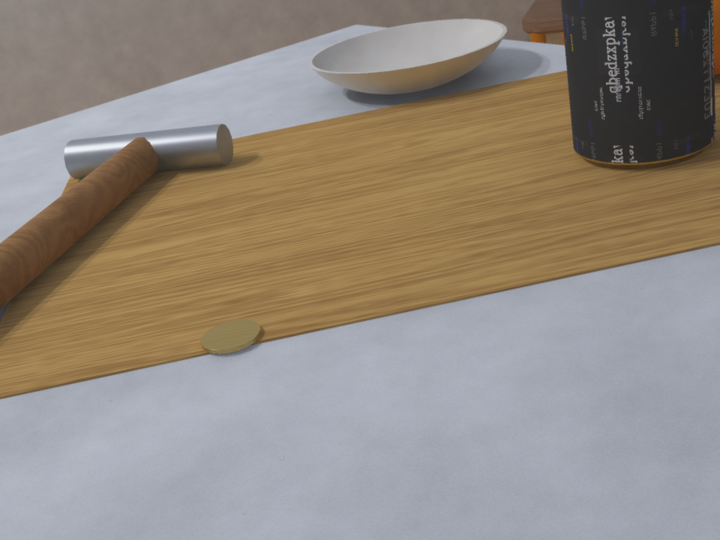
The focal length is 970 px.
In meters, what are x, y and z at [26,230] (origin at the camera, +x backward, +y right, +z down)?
(-0.503, -0.173, -0.020)

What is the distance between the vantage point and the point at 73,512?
31.8 centimetres

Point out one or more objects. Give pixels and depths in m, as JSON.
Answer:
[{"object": "bowl", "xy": [409, 53], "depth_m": 0.789}]

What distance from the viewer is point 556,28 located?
1.73 meters

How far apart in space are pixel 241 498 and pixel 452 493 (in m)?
0.07

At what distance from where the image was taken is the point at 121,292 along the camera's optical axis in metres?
0.47

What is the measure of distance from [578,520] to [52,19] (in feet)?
9.28

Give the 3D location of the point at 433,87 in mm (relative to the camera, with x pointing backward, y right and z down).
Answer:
(-714, 54, -134)

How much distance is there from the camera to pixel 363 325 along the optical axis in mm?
401

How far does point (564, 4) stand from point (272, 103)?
0.32m

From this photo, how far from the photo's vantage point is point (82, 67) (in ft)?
9.49

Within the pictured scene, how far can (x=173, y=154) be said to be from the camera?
624 millimetres

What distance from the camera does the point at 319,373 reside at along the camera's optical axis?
371mm

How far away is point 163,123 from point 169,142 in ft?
0.49

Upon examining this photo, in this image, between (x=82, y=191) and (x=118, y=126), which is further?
(x=118, y=126)

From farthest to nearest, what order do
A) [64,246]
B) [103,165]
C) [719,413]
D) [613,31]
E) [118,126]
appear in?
[118,126], [103,165], [64,246], [613,31], [719,413]

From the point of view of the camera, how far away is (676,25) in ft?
1.53

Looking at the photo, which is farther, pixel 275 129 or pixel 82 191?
pixel 275 129
